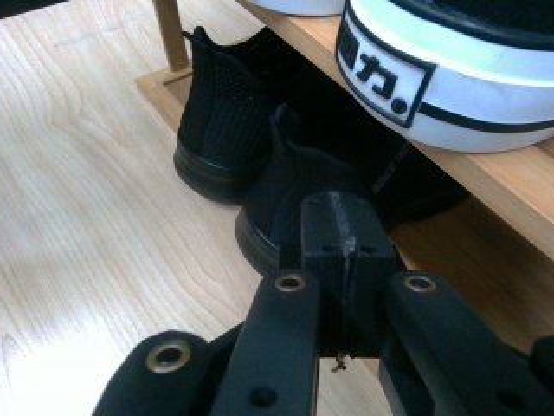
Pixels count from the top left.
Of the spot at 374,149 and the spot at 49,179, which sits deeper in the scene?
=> The spot at 49,179
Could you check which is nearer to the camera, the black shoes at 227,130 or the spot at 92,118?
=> The black shoes at 227,130
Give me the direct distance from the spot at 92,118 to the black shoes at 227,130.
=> Around 18.4 centimetres
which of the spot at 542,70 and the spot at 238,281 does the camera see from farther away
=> The spot at 238,281
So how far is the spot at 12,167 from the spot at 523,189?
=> Around 37.3 centimetres
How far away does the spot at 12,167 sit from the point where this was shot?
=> Around 32.9 centimetres
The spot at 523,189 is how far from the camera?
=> Around 9.2 centimetres
